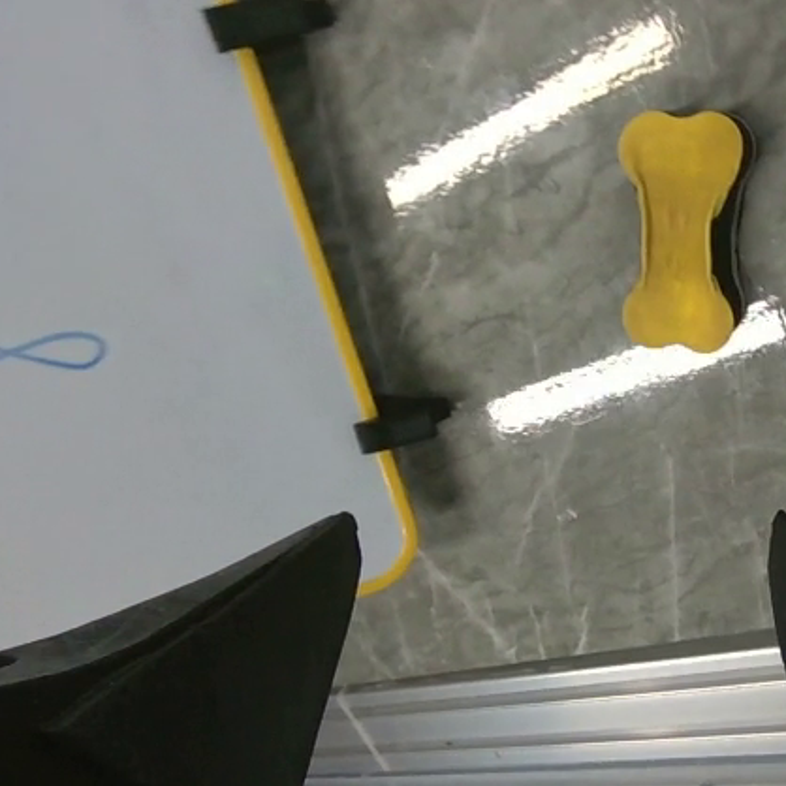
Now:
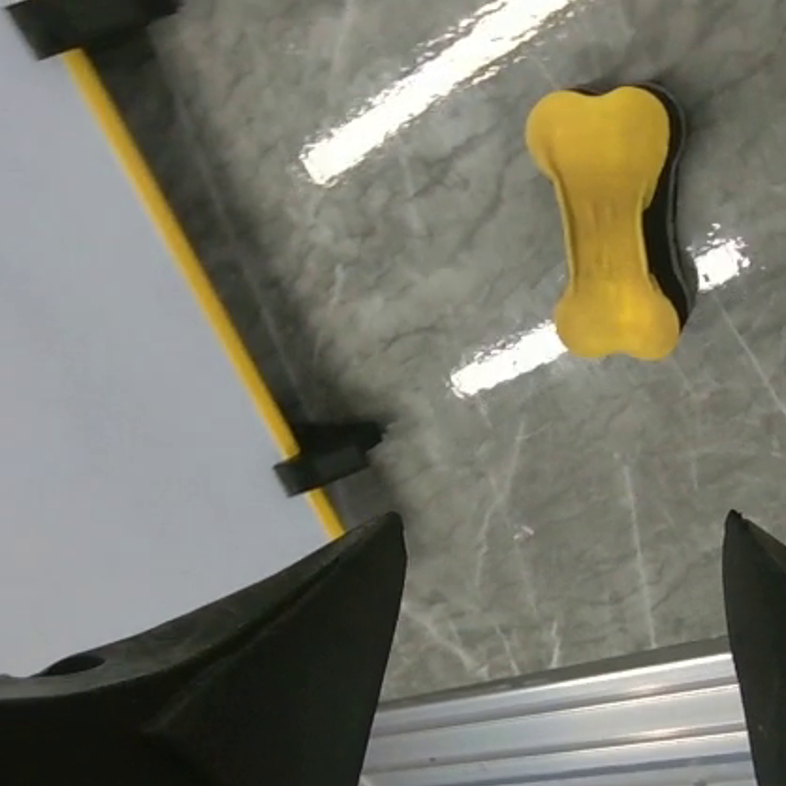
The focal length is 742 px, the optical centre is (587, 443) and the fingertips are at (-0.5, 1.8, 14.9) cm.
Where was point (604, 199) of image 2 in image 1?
[679, 206]
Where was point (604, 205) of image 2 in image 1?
[679, 212]
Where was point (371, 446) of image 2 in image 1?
[440, 419]
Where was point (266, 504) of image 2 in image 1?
[338, 459]
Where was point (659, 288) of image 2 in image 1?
[719, 289]
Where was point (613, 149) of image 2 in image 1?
[693, 162]
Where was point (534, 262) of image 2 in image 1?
[610, 262]
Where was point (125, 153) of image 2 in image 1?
[272, 137]
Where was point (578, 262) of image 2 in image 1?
[650, 260]
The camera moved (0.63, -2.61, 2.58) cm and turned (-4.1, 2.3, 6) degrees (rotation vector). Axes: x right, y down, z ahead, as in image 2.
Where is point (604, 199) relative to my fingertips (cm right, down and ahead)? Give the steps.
Match in image 1: (679, 206)
Lens distortion: small
Corrected for the turn = (679, 206) rotated by (4.1, -2.3, -6) degrees = (622, 140)
Shift in y = 140 - 199 = -59 px
Pixels from centre = 140 - 443 = -303 px
Depth = (focal length * move down - pixels from centre * move ahead) / shift = (742 * (-2.61) - (-303) * 2.58) / (-59) = (-1936.62 - (-781.74)) / (-59) = -1154.88 / (-59) = 19.6 cm
Right of the camera = (x - centre x) * depth / focal length = (604 - 587) * 19.6 / 742 = 0.4 cm
Down from the camera = (y - centre y) * depth / focal length = (199 - 443) * 19.6 / 742 = -6.4 cm
Offset = (right, down, depth) - fingertips = (0.4, -6.4, 19.6) - (-0.5, 1.8, 14.9) = (0.9, -8.2, 4.7) cm
Would the fingertips close on that exact spot? no
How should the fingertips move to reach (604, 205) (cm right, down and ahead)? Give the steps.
Match in image 1: (679, 212)
Lens distortion: small
Corrected for the turn = (679, 212) rotated by (4.1, -2.3, -6) degrees = (623, 146)
Shift in y = 146 - 205 = -59 px
Pixels from centre = 146 - 443 = -297 px
Depth = (focal length * move down - pixels from centre * move ahead) / shift = (742 * (-2.61) - (-297) * 2.58) / (-59) = (-1936.62 - (-766.26)) / (-59) = -1170.36 / (-59) = 19.8 cm
Right of the camera = (x - centre x) * depth / focal length = (604 - 587) * 19.8 / 742 = 0.5 cm
Down from the camera = (y - centre y) * depth / focal length = (205 - 443) * 19.8 / 742 = -6.4 cm
Offset = (right, down, depth) - fingertips = (0.5, -6.4, 19.8) - (-0.5, 1.8, 14.9) = (1.0, -8.2, 4.9) cm
Would the fingertips close on that exact spot? no
